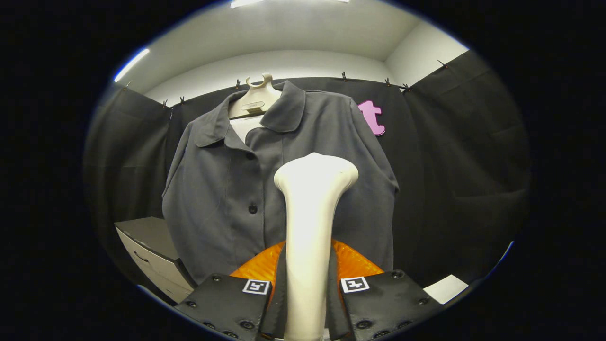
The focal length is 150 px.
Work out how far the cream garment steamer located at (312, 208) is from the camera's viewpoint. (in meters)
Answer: About 0.122 meters.
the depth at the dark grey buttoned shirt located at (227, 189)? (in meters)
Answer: About 0.238 meters.
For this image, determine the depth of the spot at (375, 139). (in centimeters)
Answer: About 23.8 centimeters.
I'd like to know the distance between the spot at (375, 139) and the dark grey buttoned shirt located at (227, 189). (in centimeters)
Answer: About 27.0 centimeters.
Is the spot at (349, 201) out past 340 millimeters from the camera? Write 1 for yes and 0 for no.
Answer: 0
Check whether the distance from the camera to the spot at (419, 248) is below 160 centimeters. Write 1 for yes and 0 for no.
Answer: 1
